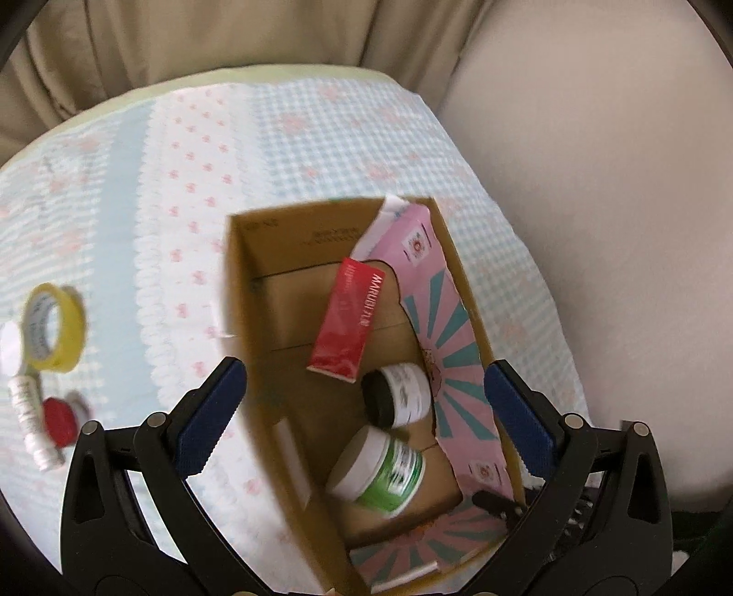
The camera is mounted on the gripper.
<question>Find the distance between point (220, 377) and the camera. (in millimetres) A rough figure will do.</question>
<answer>86 millimeters.</answer>
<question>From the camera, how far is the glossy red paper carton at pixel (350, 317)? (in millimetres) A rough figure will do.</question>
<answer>248 millimeters.</answer>
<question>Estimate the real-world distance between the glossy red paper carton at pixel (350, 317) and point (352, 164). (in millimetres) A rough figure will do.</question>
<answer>236 millimeters.</answer>
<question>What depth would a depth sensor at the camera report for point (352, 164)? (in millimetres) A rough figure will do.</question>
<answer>377 millimeters.</answer>
